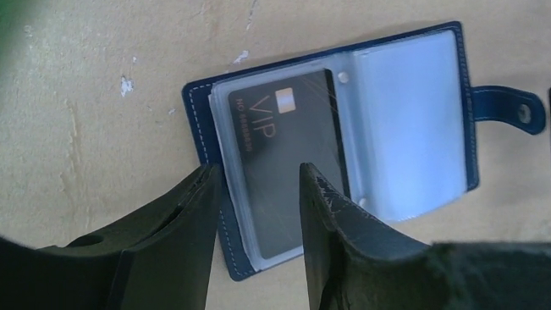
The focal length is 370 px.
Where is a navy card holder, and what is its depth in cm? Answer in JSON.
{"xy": [366, 108], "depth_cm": 18.6}
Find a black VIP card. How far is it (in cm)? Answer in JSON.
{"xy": [286, 121], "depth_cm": 17.3}
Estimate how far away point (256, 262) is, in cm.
17.9
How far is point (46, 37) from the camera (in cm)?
15.0
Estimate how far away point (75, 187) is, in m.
0.161
